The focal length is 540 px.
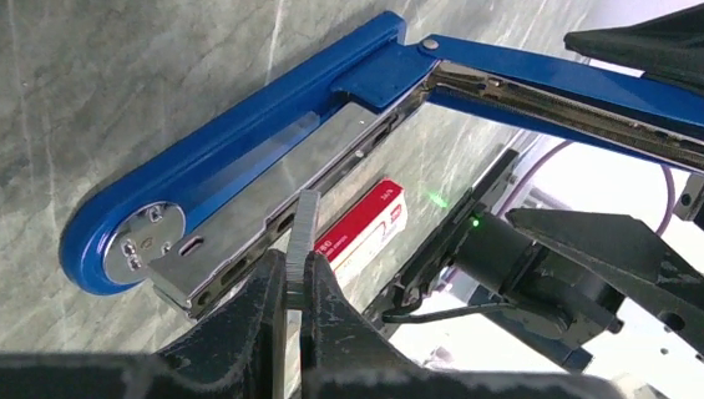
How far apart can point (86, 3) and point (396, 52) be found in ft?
0.415

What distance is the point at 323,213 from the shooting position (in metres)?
0.269

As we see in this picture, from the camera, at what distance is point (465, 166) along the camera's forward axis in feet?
1.475

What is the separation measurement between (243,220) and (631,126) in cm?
14.3

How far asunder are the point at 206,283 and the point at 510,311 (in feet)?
1.266

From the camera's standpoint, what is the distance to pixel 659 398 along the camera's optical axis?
0.814 m

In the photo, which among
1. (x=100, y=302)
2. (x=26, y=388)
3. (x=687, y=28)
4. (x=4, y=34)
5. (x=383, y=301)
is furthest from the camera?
(x=383, y=301)

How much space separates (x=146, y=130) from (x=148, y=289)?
0.214 feet

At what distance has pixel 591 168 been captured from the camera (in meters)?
0.743

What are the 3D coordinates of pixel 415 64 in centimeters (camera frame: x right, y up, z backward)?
(2.4, 5.2, -21.0)

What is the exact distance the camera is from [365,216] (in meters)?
0.286

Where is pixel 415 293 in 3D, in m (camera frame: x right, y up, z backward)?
(0.056, -0.084, -0.485)

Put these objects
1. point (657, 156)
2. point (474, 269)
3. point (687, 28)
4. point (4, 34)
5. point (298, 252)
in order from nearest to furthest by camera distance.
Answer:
point (4, 34)
point (298, 252)
point (657, 156)
point (687, 28)
point (474, 269)

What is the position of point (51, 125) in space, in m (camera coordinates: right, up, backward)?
(-0.070, 0.017, -0.120)

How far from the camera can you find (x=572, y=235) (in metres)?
0.257

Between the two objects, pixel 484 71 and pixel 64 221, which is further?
pixel 484 71

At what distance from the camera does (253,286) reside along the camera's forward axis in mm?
110

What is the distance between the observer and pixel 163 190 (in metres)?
0.153

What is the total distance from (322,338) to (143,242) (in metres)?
0.088

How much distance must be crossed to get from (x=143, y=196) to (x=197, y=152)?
2.1cm

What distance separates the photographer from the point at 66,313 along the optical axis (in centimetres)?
15.6

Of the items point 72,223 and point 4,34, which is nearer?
point 4,34

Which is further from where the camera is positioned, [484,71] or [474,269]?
[474,269]
